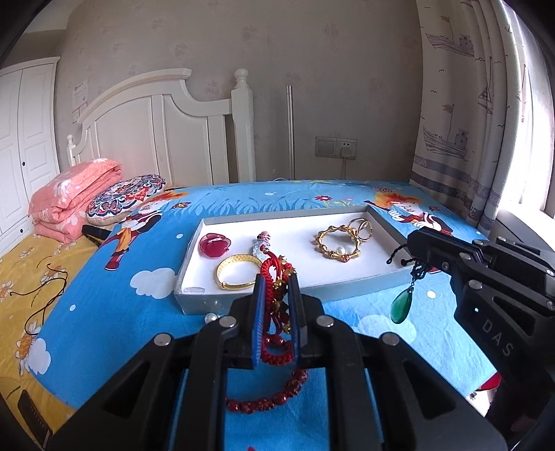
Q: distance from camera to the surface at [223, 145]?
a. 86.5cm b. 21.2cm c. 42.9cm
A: a. 86.5cm
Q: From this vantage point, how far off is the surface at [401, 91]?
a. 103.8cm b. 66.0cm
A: b. 66.0cm
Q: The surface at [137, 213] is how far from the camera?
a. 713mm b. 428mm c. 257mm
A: b. 428mm
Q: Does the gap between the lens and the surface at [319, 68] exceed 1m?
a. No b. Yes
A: a. No
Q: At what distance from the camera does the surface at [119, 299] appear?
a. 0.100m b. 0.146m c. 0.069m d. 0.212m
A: d. 0.212m
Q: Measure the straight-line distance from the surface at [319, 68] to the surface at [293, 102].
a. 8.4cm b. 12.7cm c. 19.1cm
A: c. 19.1cm
